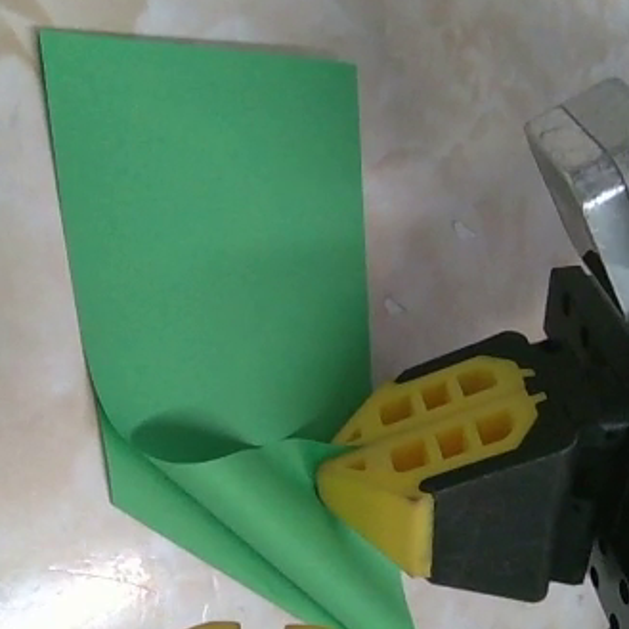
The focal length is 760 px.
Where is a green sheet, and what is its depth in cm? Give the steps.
Location: (213, 180)
Opposite edges: (196, 45), (254, 589)
Span in the image = √((254 - 196)² + (589 - 45)²) = 547 px
Real span ≈ 14.1 cm
Distance from the camera = focal length × real span / span in the image = 760 × 14.1 / 547 = 19.6 cm
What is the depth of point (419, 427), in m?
0.206
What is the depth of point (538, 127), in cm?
17.1
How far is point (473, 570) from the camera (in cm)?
20.2
